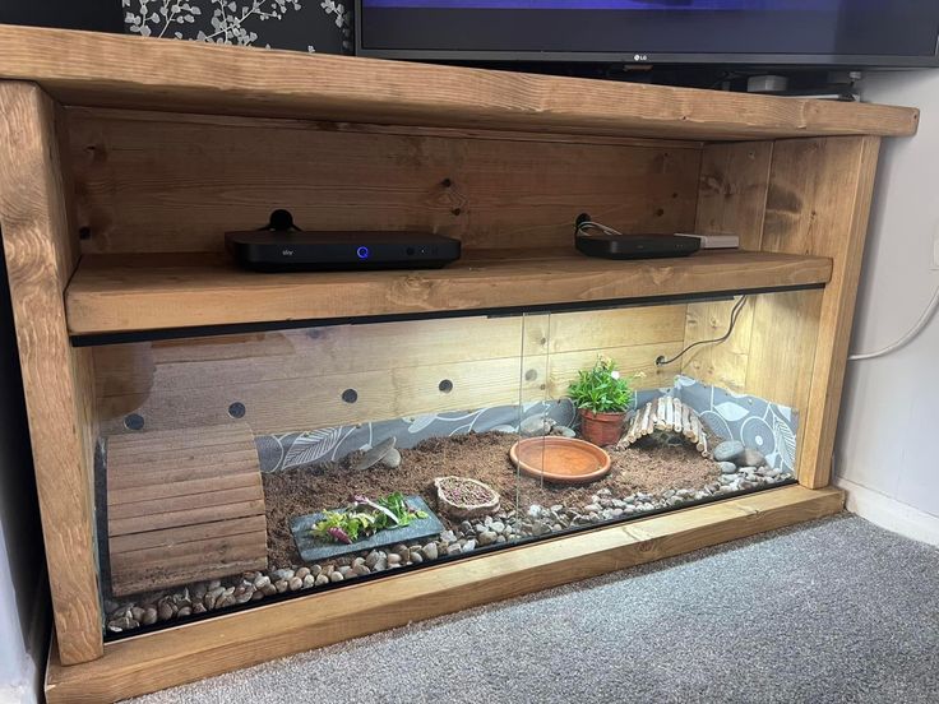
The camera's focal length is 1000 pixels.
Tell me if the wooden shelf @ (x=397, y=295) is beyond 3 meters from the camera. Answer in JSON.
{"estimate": false}

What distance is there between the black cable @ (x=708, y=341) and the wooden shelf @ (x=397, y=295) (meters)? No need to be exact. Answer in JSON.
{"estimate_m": 0.7}

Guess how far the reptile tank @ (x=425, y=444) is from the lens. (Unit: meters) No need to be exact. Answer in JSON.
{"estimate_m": 1.7}

